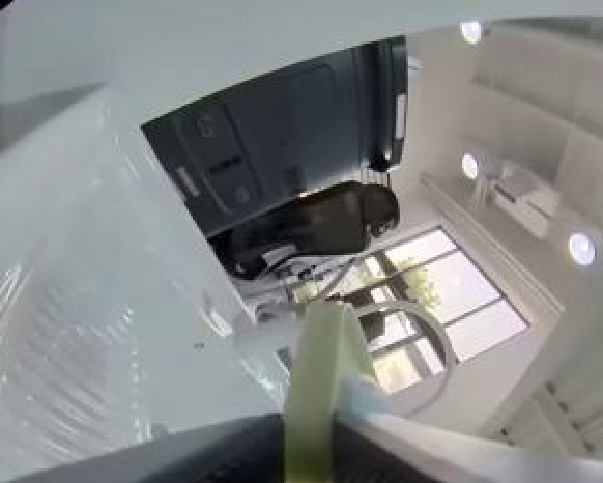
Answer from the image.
Query: What's the camera depth reading for the spot at pixel (541, 23)? Give it in meters. Roughly is fine.
Result: The spot at pixel (541, 23) sits about 3.6 m away.
Query: From where this photo was taken, how far away is the spot at pixel (112, 235)? Give it in meters. Roughly is fine.
Result: Roughly 0.3 m.
Query: Depth estimate for the spot at pixel (539, 330), please. Give it in meters. Roughly is fine.
Result: Roughly 4.7 m.
Query: I need to know: is the spot at pixel (214, 407) over 0.33 m from the camera? Yes or no?
Result: yes
